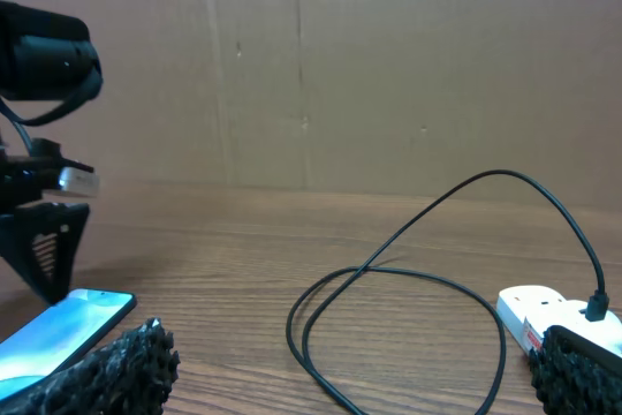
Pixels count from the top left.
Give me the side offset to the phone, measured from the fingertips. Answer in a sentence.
The left/right displacement of the phone relative to the tool tip is 27 cm left.
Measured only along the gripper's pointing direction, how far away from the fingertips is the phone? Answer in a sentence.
Looking down the gripper's axis, the fingertips are behind the phone by 17 cm.
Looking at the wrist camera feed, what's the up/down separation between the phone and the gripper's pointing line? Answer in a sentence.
Seen from the wrist camera, the phone sits off the gripper axis vertically, at 17 cm down.
